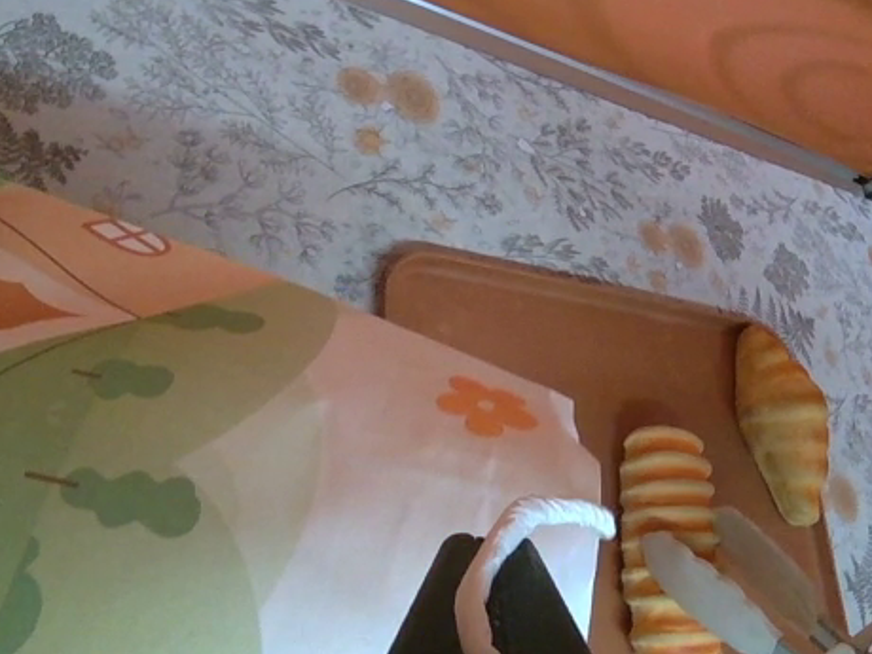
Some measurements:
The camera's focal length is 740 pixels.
Give an estimate of the overall length of the croissant seen at (780, 400). Report lengths in centimeters. Round it. Reply in plain English.
=> In the real world, the longest dimension of the croissant seen at (780, 400) is about 13 cm.
Not the length, the width: how wide is the croissant seen at (780, 400)? Report lengths in centimeters. Round it. Reply in plain English.
=> The croissant seen at (780, 400) has a width of 6 cm.
From where this photo was taken, how far away is the brown tray? Report lengths in centimeters. Round it. Reply in plain English.
=> The brown tray is at a depth of 53 cm.
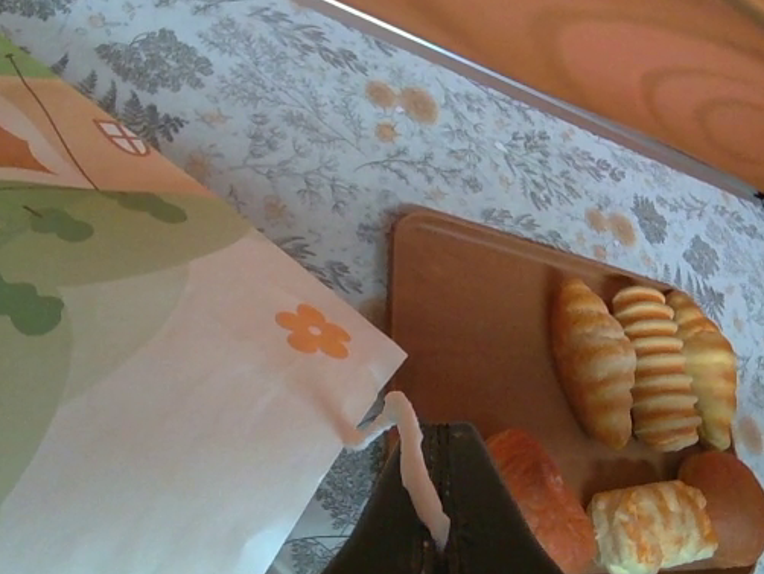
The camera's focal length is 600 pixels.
From where this photo was taken, how far away is the brown tray? Report lengths in centimeters. Round it. Reply in plain English.
=> The brown tray is at a depth of 48 cm.
